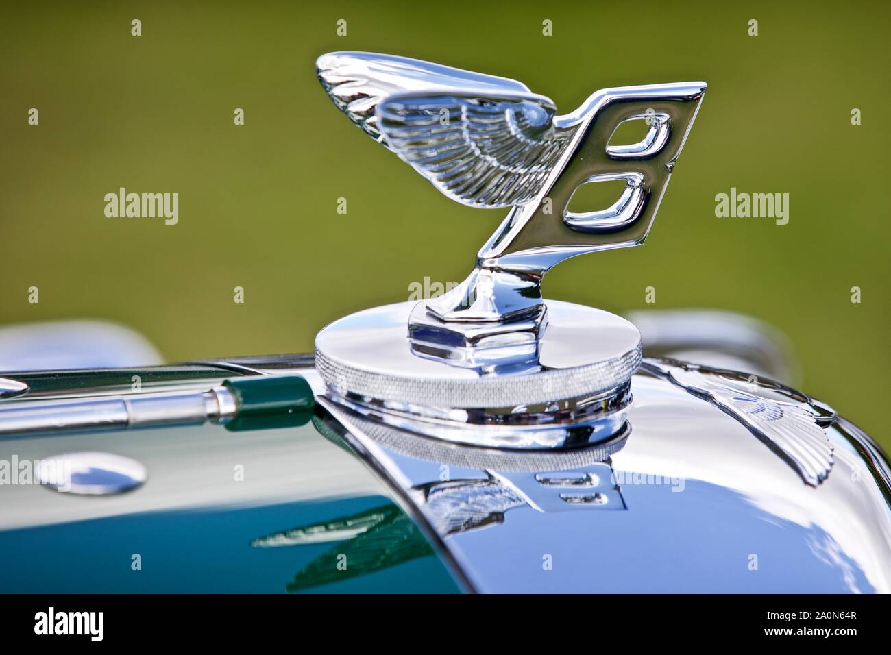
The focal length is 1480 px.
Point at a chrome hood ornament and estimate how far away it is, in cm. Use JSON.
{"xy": [499, 304], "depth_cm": 38.2}
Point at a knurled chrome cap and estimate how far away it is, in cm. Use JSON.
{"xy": [449, 386], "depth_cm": 35.9}
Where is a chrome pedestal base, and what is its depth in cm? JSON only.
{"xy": [481, 378], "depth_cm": 35.9}
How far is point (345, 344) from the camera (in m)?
0.39
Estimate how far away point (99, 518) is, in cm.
33.2
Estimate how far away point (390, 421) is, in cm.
36.7
